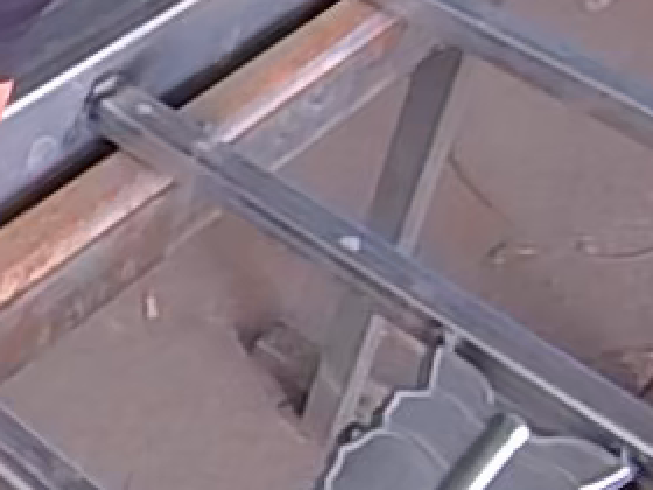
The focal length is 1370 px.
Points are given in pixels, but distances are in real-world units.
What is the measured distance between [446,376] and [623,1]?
1987mm

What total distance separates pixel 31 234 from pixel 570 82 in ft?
0.921

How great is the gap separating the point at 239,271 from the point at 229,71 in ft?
3.545

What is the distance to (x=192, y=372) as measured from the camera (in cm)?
166.7

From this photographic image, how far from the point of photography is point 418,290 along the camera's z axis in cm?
54.4

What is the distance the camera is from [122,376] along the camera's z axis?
163.8 cm

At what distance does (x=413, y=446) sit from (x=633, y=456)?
80 mm

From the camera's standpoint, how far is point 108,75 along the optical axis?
1.976ft

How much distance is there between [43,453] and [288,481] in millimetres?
1120

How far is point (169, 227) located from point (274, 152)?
84mm

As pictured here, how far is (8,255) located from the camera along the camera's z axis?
1.783 feet

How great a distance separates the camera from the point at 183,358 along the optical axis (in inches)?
66.08

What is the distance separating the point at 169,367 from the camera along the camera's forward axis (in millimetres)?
1664

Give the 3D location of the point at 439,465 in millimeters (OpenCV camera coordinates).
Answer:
(38, 75, 491)

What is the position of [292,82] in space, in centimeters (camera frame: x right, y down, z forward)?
(-1.7, -7.9, 66.8)

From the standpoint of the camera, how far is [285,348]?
167.3 centimetres

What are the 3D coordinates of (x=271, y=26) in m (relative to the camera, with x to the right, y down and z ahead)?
(-0.028, -0.113, 0.708)

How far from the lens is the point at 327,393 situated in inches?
62.32
